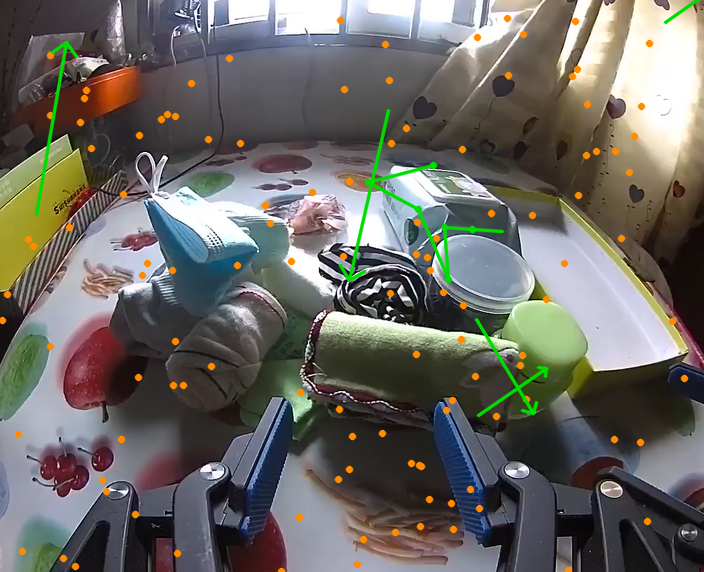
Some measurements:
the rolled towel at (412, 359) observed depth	0.164 m
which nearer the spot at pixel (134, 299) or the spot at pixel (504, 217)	the spot at pixel (134, 299)
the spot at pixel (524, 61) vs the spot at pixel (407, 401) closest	the spot at pixel (407, 401)
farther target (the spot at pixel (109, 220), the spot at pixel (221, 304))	the spot at pixel (109, 220)
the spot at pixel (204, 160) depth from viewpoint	0.519 m
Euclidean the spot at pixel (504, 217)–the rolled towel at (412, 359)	0.178 m
